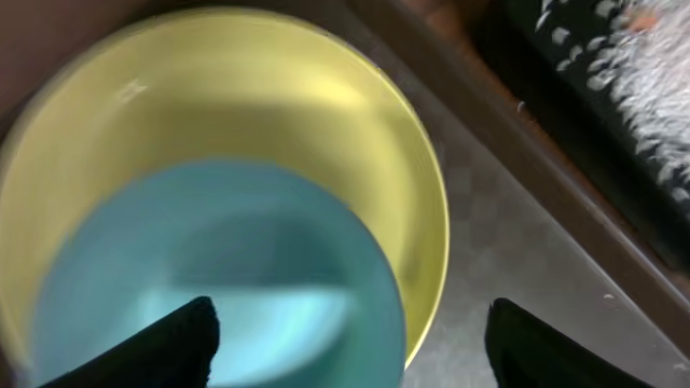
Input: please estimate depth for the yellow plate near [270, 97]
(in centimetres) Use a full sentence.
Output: In camera coordinates, the yellow plate near [270, 97] has a depth of 16.3 cm.
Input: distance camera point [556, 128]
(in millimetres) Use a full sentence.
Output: From the lens, point [556, 128] is about 169 mm away.
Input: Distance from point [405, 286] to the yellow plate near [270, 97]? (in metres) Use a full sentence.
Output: A string stretched from the yellow plate near [270, 97] to point [405, 286] would measure 0.105 m.
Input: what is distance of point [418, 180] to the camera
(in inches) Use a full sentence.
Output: The range from the camera to point [418, 180] is 6.1 in.
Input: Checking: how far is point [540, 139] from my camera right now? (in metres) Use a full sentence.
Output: The depth of point [540, 139] is 0.168 m.
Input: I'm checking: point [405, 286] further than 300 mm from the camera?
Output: nope
